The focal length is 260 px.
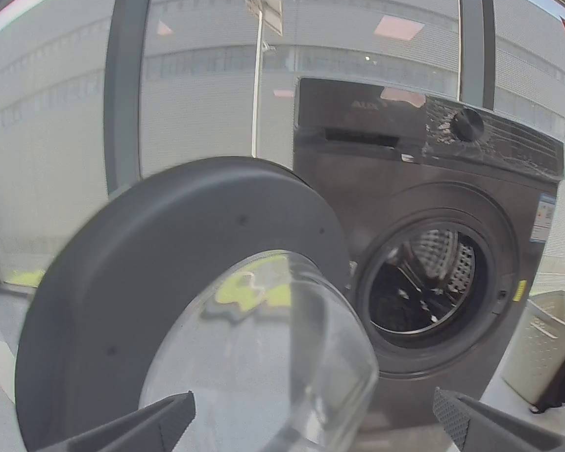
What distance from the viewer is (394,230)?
0.434 m

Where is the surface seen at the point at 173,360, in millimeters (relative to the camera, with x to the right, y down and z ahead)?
(-82, 94, 162)

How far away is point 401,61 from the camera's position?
937 mm

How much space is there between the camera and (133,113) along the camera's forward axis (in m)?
1.014

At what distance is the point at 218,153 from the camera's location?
107.4cm

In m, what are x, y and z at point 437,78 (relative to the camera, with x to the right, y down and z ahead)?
(0.655, -0.679, 0.937)

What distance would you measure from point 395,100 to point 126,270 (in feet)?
1.423

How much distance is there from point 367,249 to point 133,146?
1.084 m

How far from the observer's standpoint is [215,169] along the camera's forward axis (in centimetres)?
18.7

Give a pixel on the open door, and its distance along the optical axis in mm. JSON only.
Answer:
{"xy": [182, 301], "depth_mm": 168}

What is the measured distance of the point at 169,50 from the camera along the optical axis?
99.8cm

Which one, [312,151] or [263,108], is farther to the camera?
[263,108]

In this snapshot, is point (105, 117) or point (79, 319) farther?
point (105, 117)

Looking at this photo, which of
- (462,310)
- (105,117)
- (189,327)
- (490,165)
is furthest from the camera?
(105,117)

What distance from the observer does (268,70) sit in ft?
3.252

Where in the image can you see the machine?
[436,243]

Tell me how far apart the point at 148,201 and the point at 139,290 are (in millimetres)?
54

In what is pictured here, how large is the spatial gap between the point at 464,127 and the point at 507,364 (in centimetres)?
94.0

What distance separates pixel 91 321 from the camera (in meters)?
0.119
